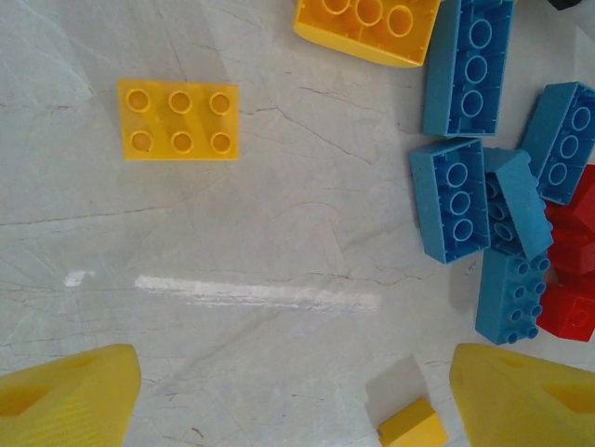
<question>If this photo were printed on thin paper and viewed from the back against a light, which side would the yellow lego near column 172, row 120 be on, right or left?</question>
<answer>right</answer>
<question>If pixel rows were numbered from the bottom of the photo upward, which of the yellow lego near column 172, row 120 or the yellow-orange lego near column 381, row 32 would sit on a higher-numbered row?</question>
<answer>the yellow-orange lego</answer>
<question>Which way in the image would the yellow lego near column 172, row 120 need to slide to cover the yellow-orange lego near column 381, row 32, left or right?</question>
<answer>right</answer>
<question>Scanning the photo from top to bottom, which of the yellow lego near column 172, row 120 or the yellow-orange lego near column 381, row 32 would you reach first?</question>
<answer>the yellow-orange lego</answer>
